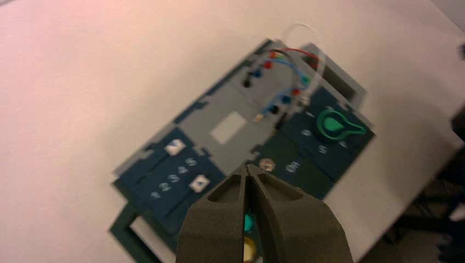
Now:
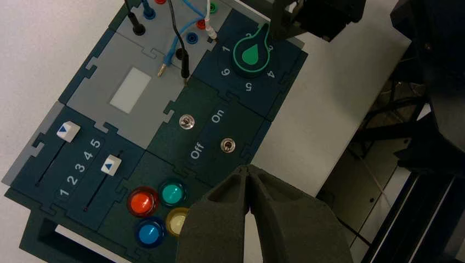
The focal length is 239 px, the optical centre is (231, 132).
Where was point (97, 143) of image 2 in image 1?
[194, 162]
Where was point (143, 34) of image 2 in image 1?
[249, 88]
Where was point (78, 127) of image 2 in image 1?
[184, 145]
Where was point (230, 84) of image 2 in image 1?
[308, 143]
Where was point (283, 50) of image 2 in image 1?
[355, 126]
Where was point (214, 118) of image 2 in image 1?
[289, 167]
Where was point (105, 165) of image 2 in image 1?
[197, 182]
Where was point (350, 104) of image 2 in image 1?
[398, 187]
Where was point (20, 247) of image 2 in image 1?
[109, 230]
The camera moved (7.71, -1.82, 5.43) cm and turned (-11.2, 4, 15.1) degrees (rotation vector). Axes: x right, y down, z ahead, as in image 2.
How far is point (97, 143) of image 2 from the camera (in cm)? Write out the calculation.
Same point in image 1: (194, 162)
Lens distortion: small
With the camera's turn undone = (194, 162) rotated by (11.2, -4, -15.1) degrees = (180, 127)
Parallax in x = 180 − 97 = 83 px
Pixels from centre = 180 − 231 = -51 px
Depth = (focal length × move right − pixels from centre × move ahead) ÷ parallax = (239 × 7.71 − (-51) × 5.43) ÷ 83 = (1842.69 − (-276.93)) ÷ 83 = 2119.62 ÷ 83 = 25.5 cm
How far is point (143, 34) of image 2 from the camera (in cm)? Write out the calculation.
Same point in image 1: (249, 88)
Lens distortion: small
With the camera's turn undone = (249, 88) rotated by (11.2, -4, -15.1) degrees = (214, 37)
Parallax in x = 214 − 143 = 71 px
Pixels from centre = 214 − 231 = -17 px
Depth = (focal length × move right − pixels from centre × move ahead) ÷ parallax = (239 × 7.71 − (-17) × 5.43) ÷ 71 = (1842.69 − (-92.31)) ÷ 71 = 1935 ÷ 71 = 27.3 cm
